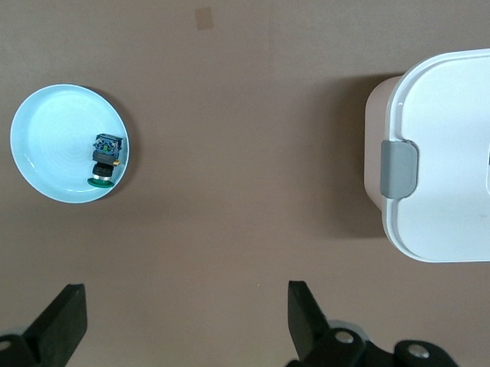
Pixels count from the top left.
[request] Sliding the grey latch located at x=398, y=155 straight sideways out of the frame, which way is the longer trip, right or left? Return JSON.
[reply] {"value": "left"}
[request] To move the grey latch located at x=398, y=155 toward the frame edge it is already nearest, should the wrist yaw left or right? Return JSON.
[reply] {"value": "left"}
